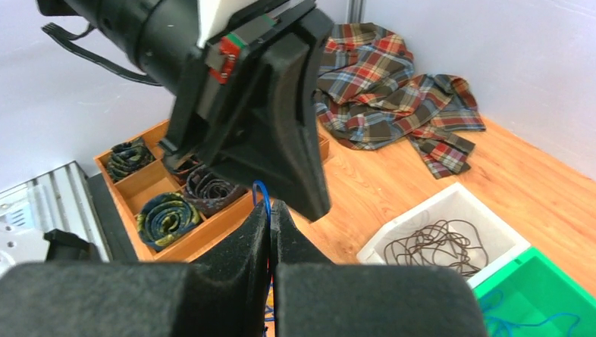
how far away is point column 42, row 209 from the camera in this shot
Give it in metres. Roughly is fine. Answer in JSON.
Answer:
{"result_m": 0.56}
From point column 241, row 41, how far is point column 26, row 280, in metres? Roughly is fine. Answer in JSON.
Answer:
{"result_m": 0.11}
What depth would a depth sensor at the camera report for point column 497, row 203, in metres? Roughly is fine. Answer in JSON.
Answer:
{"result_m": 0.56}
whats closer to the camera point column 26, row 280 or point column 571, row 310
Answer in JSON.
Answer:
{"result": "point column 26, row 280"}
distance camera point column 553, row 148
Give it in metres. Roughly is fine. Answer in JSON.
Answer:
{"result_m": 0.61}
